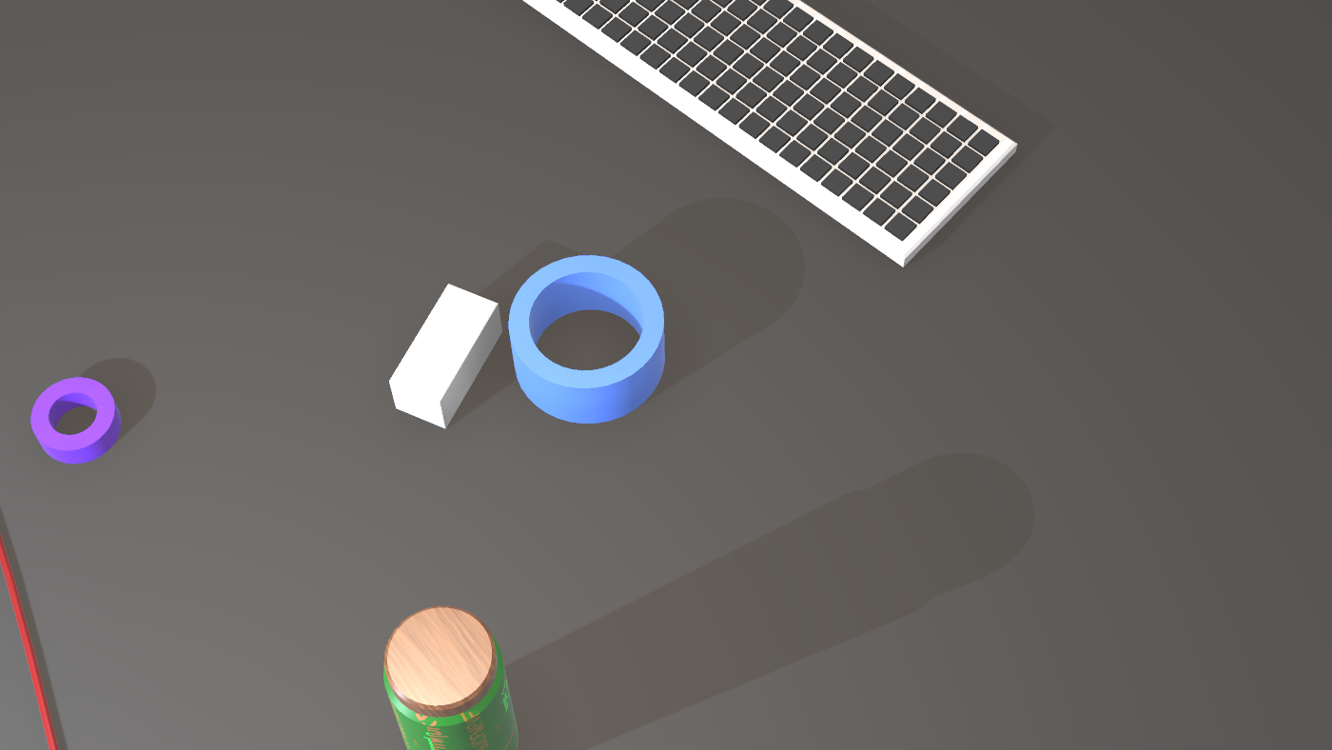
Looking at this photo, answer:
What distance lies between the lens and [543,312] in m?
1.407

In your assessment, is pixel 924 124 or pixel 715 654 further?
pixel 924 124

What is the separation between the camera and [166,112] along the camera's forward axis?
59.87 inches

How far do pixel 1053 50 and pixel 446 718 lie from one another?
70.7cm

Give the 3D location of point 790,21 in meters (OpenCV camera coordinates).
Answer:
(0.092, -0.261, 1.534)

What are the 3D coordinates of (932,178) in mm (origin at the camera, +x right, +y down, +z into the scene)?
(188, -138, 1467)

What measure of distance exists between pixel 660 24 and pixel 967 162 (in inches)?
9.87

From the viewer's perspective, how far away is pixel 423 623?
116.4cm

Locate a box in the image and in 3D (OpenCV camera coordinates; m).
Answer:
(446, 356), at (-0.144, -0.012, 1.371)

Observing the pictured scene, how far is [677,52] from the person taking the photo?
1.521m

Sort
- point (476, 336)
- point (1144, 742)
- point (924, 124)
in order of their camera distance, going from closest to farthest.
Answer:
1. point (1144, 742)
2. point (476, 336)
3. point (924, 124)

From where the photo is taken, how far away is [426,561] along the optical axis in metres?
1.340

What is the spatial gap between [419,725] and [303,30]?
616mm

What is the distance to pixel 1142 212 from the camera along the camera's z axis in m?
1.467

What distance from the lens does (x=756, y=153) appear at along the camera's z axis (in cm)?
148.0

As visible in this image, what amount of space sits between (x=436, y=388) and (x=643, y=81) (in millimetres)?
307

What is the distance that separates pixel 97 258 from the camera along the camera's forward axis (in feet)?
4.785

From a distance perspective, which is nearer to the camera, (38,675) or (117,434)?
(38,675)
